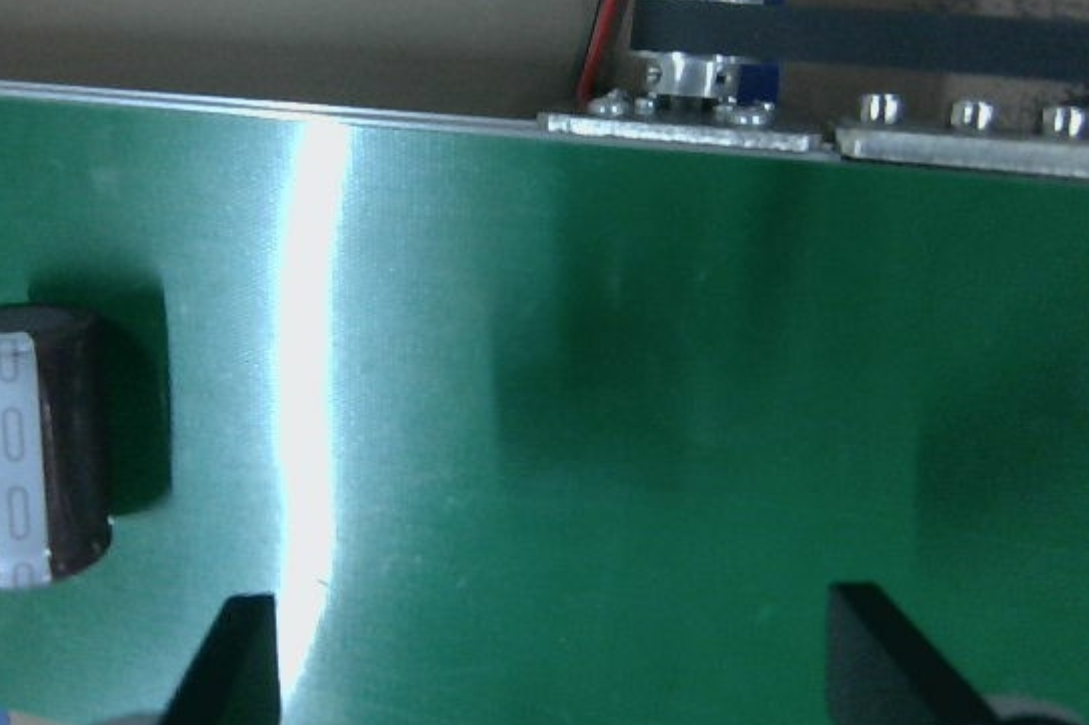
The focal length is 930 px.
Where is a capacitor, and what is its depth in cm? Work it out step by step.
Position in the image: (17, 363)
Edges: (13, 304), (34, 586)
Span in pixels = sqrt((34 - 13)^2 + (586 - 304)^2) = 283 px
Actual span ≈ 5.9 cm
Depth = focal length * actual span / span in pixels = 930 * 5.9 / 283 = 19.4 cm
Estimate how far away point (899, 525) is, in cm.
16.6
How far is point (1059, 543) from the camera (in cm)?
16.0
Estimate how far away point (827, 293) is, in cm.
16.1
